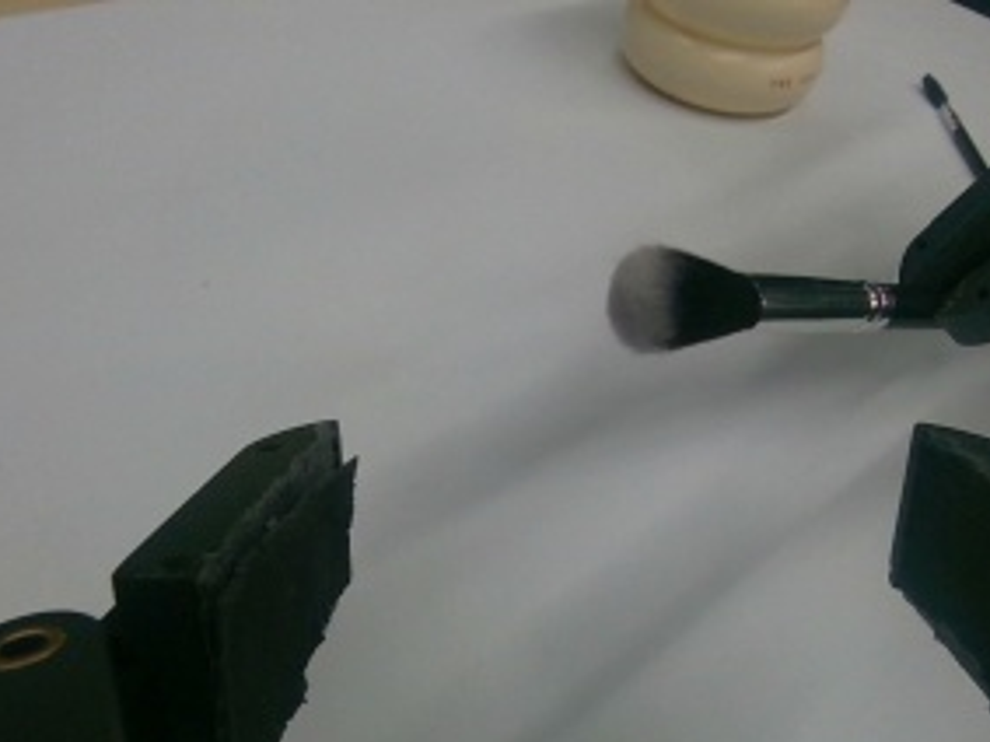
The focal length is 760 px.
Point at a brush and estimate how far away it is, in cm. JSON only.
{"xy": [683, 302], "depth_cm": 16.1}
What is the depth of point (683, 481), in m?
0.224
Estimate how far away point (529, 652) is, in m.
0.184
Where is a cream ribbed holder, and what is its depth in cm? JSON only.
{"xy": [729, 54], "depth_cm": 34.3}
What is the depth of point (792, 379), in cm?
25.8
